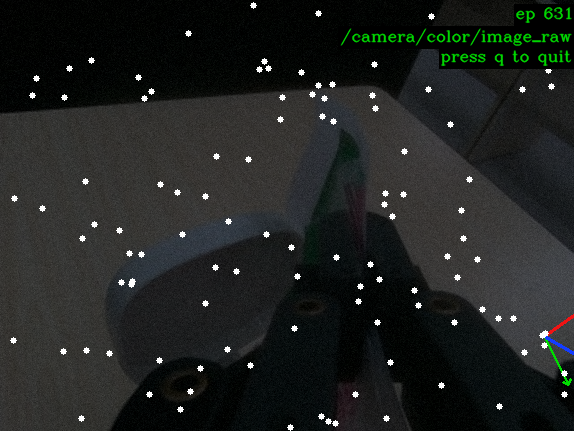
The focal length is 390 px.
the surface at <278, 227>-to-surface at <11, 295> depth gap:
14.9 centimetres
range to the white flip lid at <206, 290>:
14.4 centimetres
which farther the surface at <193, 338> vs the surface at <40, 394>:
the surface at <40, 394>
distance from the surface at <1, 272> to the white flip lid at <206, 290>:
23.6 centimetres
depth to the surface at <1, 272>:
29.7 centimetres
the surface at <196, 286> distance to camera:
13.8 centimetres
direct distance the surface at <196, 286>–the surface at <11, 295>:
22.1 centimetres
